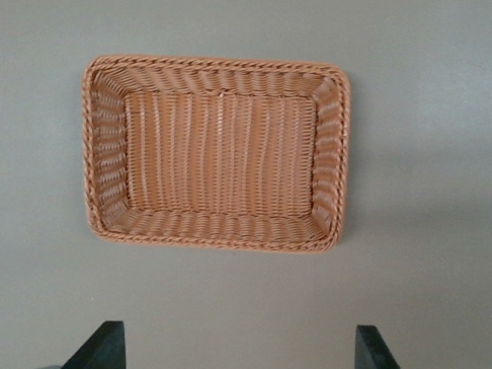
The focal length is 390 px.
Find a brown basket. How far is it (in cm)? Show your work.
Position in the image: (212, 152)
Opposite edges: (84, 148), (346, 159)
Span in the image = √((346 − 84)² + (159 − 148)²) = 262 px
Actual span ≈ 34.3 cm
Depth = focal length × actual span / span in the image = 390 × 34.3 / 262 = 51.1 cm
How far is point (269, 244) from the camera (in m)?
0.527
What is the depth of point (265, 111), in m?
0.555
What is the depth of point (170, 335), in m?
0.611
